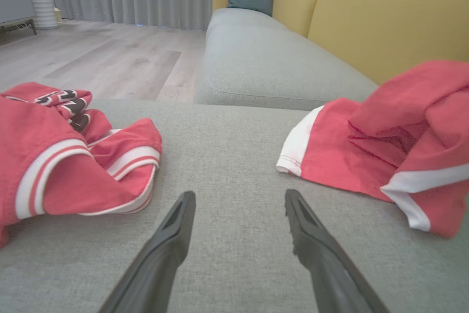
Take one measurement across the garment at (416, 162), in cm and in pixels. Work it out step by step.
Real span ≈ 13.6 cm
Endpoints: (401, 75), (428, 231)
Span in pixels = √((428 − 401)² + (231 − 75)²) = 158 px
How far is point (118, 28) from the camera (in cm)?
266.0
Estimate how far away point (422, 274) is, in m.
0.166
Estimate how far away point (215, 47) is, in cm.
84.3
